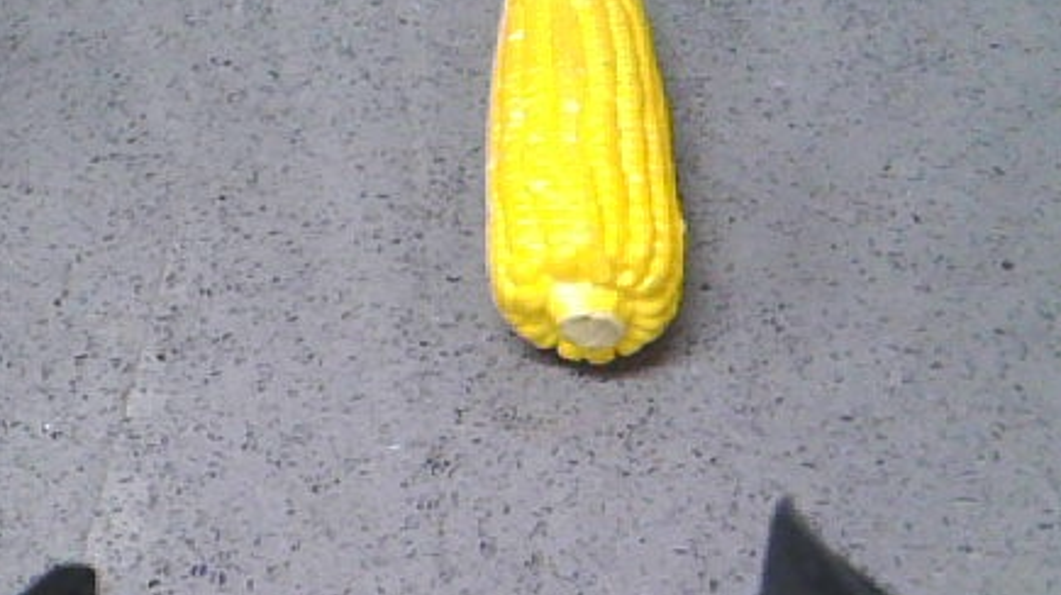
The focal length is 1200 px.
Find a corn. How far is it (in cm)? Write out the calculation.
Pixel: (579, 176)
Edge pixels: (489, 134), (669, 134)
Apparent size = 669 - 489 = 180 px
Physical size ~ 4.8 cm
Depth = focal length * physical size / apparent size = 1200 * 4.8 / 180 = 32.0 cm
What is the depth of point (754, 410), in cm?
31.1
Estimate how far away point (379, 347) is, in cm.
32.9
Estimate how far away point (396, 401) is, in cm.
31.8
